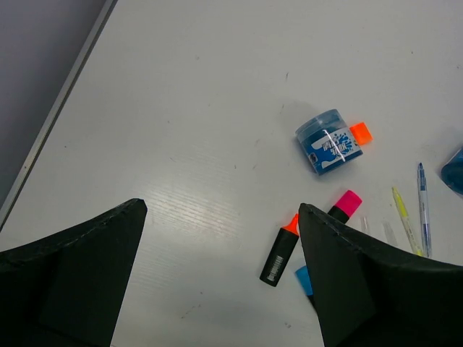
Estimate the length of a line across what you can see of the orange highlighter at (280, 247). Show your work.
Actual span ≈ 2.5 cm
Edge pixels: (273, 244), (291, 252)
Span in the image = √((291 - 273)² + (252 - 244)²) = 20 px
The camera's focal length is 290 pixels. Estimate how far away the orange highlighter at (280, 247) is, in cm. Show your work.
Distance = focal length · actual span / span in the image = 290 · 2.5 / 20 = 36.2 cm
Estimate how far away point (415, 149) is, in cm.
43.1
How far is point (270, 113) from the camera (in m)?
0.427
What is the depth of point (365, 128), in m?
0.423
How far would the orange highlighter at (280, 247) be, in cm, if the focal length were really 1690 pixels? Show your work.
Distance = focal length · actual span / span in the image = 1690 · 2.5 / 20 = 211.2 cm
